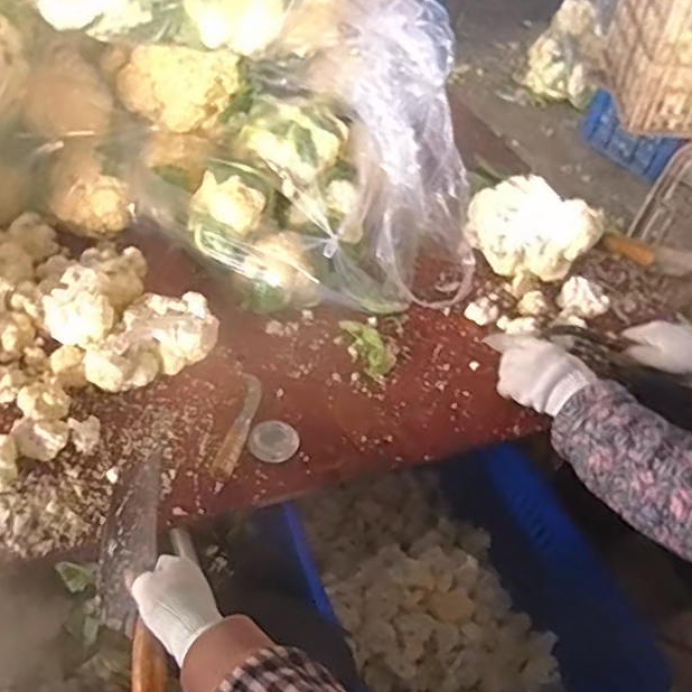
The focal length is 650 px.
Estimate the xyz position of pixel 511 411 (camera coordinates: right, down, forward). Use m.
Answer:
(0.221, 0.093, 0.915)

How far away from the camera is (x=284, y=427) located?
0.824 meters

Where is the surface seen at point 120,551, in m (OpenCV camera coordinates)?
(-0.229, 0.209, 0.625)

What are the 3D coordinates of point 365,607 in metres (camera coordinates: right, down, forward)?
(0.027, 0.360, 0.869)

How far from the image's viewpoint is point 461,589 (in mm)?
866

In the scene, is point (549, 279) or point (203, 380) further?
point (549, 279)

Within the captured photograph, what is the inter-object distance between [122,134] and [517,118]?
6.264ft

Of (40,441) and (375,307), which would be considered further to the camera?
(375,307)

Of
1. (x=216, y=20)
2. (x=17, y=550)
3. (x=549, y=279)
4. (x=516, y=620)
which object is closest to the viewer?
(x=17, y=550)

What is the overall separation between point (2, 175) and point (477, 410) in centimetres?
77.4

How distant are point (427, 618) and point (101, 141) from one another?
0.831 metres

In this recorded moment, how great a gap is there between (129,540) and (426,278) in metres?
0.664

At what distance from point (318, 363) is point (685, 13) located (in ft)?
3.887

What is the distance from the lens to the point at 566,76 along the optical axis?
8.669ft

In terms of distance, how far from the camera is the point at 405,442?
85.6 centimetres

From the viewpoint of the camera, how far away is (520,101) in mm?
2699

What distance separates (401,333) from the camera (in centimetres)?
101.1

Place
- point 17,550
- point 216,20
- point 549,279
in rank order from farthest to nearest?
point 549,279, point 216,20, point 17,550

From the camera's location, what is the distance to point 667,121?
1.712 metres

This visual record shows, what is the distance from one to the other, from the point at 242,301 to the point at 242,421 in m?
0.250

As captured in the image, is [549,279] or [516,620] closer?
[516,620]

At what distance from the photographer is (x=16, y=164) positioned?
0.974m

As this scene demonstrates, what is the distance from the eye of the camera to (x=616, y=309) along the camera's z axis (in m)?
1.124
